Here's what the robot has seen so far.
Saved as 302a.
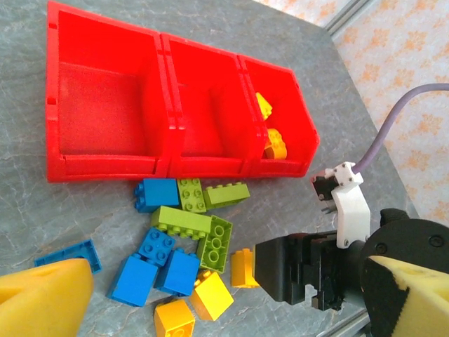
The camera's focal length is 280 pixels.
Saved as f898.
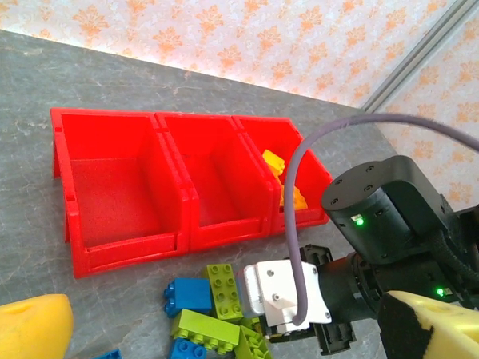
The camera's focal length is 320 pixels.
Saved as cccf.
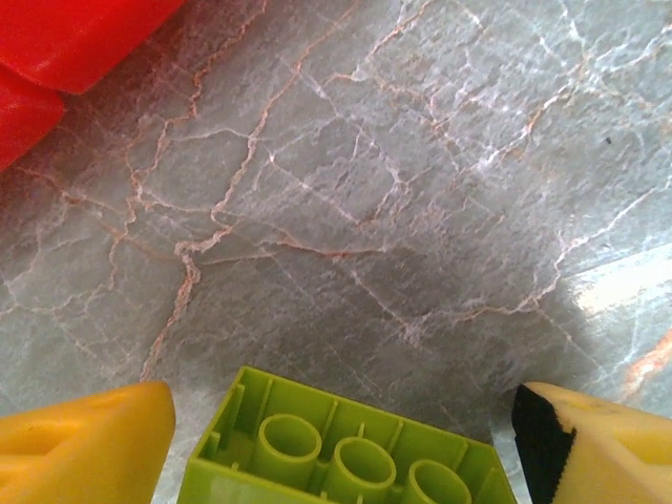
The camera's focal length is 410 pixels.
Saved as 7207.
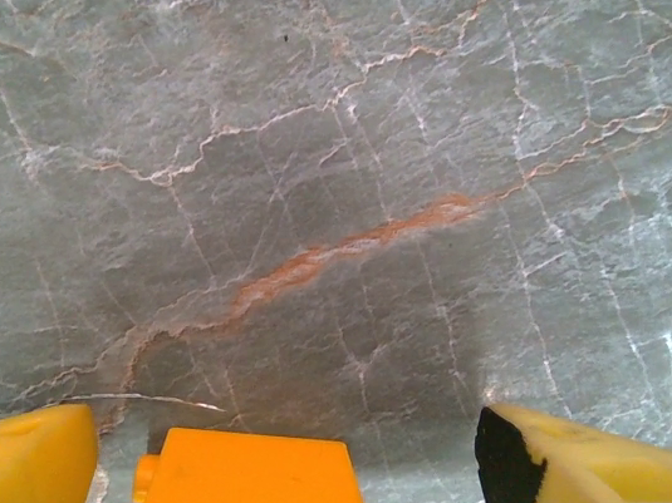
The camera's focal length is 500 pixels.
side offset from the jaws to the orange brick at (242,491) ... 0.006 m left
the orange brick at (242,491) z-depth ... 0.084 m
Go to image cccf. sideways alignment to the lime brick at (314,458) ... 0.004 m left
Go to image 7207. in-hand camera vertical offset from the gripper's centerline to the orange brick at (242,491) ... 0.002 m down
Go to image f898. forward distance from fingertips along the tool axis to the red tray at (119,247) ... 0.186 m
